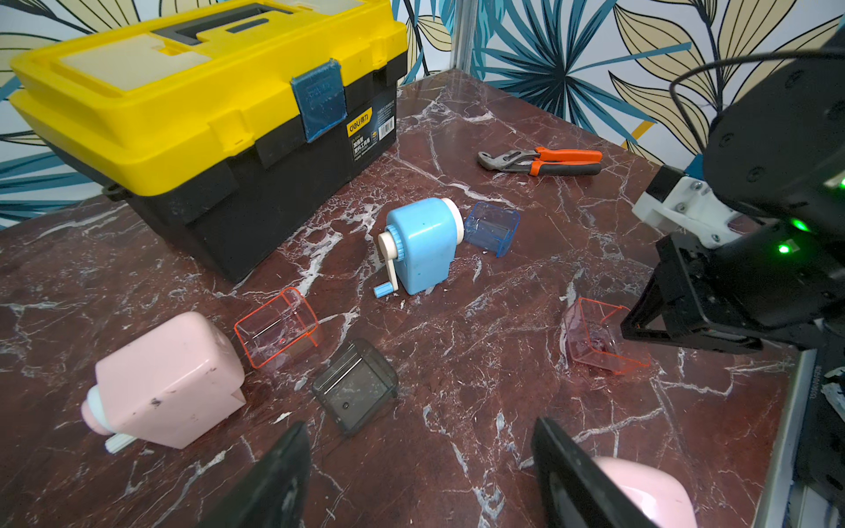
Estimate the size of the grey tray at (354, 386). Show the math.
Real size ≈ 6.3 cm
Opposite edges: (331, 359), (378, 410)
Size in pixels = √((378 - 331)² + (410 - 359)²) = 69 px
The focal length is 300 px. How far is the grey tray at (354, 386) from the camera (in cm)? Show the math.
Distance = focal length × real size / size in pixels = 300 × 6.3 / 69 = 27.4 cm
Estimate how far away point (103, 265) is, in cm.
33.4
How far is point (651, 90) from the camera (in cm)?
51.0
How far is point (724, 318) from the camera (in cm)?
18.7
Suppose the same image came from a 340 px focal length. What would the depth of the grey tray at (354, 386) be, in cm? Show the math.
Distance = focal length × real size / size in pixels = 340 × 6.3 / 69 = 31.0 cm
